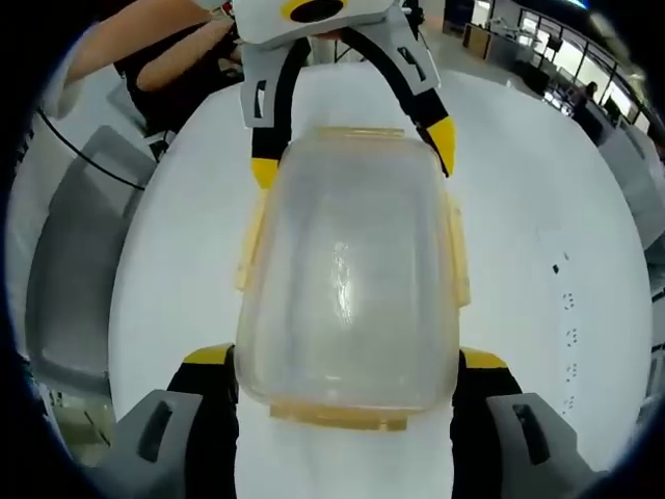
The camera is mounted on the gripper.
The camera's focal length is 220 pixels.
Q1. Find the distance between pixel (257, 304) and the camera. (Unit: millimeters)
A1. About 101 millimeters.

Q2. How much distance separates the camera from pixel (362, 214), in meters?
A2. About 0.117 meters.

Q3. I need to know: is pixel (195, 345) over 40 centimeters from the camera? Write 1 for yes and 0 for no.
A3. 0

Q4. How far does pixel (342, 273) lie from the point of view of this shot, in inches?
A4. About 4.1 inches.

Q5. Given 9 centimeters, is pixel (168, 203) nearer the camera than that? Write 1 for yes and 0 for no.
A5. 0

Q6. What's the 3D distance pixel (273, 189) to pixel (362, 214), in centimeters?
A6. About 6.2 centimeters.

